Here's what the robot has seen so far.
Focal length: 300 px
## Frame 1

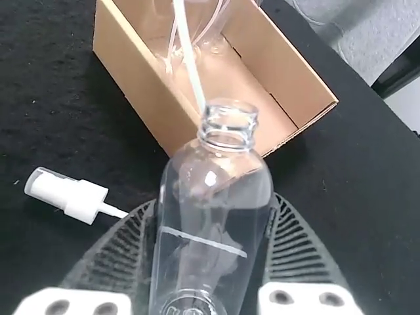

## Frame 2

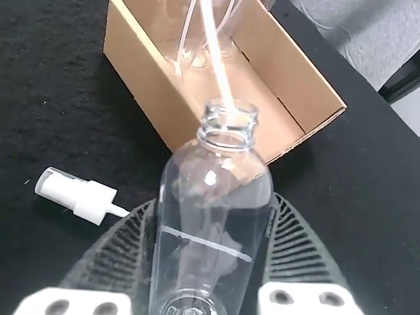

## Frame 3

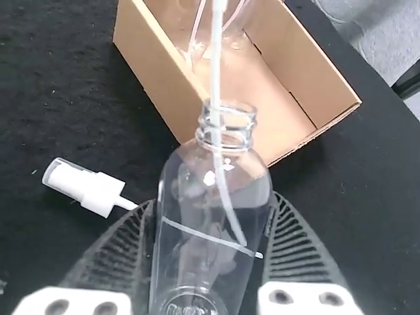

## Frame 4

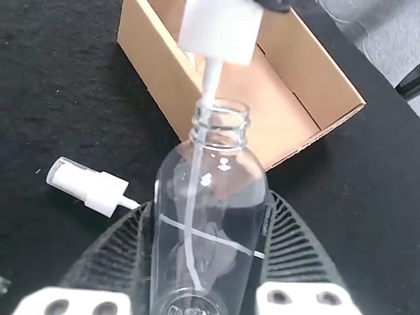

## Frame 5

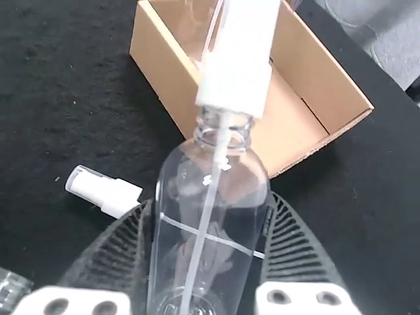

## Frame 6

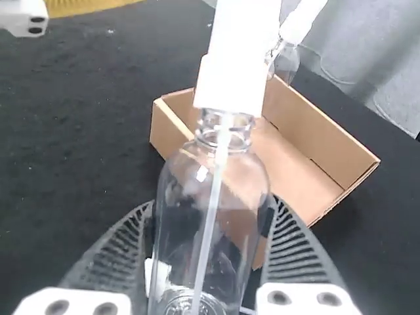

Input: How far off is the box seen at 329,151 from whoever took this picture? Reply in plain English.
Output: It's about 0.30 metres away.
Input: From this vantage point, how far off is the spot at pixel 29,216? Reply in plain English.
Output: Around 0.21 metres.
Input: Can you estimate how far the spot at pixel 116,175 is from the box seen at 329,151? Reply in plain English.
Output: Around 0.20 metres.
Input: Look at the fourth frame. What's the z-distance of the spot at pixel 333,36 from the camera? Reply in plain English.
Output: The camera is 0.37 metres from the spot at pixel 333,36.
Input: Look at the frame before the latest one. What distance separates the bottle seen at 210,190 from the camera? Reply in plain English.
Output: Roughly 0.10 metres.
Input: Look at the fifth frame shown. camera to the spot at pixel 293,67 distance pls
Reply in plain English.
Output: Roughly 0.29 metres.
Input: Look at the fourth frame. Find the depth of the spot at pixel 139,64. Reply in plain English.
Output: About 0.22 metres from the camera.
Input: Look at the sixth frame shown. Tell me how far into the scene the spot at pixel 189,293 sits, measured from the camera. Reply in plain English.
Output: Approximately 0.11 metres.
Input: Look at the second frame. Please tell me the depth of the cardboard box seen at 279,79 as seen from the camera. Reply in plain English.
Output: Somewhere near 0.29 metres.
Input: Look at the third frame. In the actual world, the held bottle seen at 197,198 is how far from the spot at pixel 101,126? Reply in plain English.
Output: I get 0.11 metres.
